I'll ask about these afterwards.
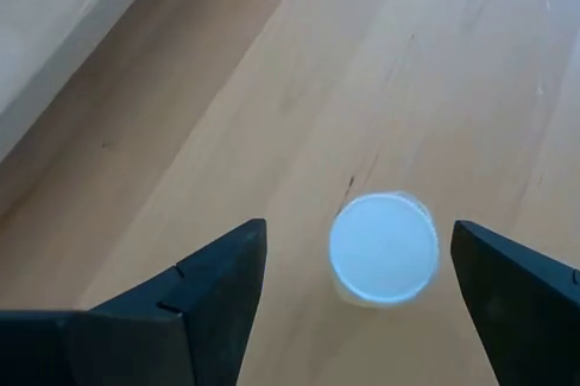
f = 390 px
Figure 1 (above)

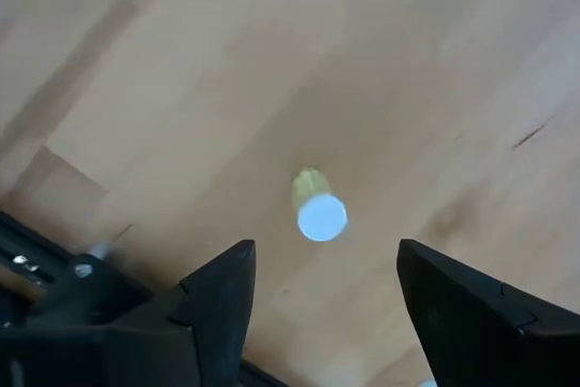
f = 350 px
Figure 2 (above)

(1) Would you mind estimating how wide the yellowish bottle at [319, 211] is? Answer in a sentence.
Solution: The yellowish bottle at [319, 211] is roughly 25 millimeters across.
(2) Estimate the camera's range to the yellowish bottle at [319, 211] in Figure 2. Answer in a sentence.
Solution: The camera depth at the yellowish bottle at [319, 211] in Figure 2 is 192 millimeters.
